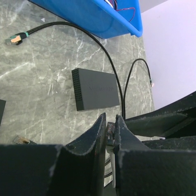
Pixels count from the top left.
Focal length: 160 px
The gripper needs to line up with the charcoal switch box near (x=95, y=89); what side-to-side move does that take (cm)? Answer: Left 5.6cm.
The charcoal switch box near (x=95, y=89) — how far ahead of the fingertips along the approach axis (cm)? Answer: About 20.1cm.
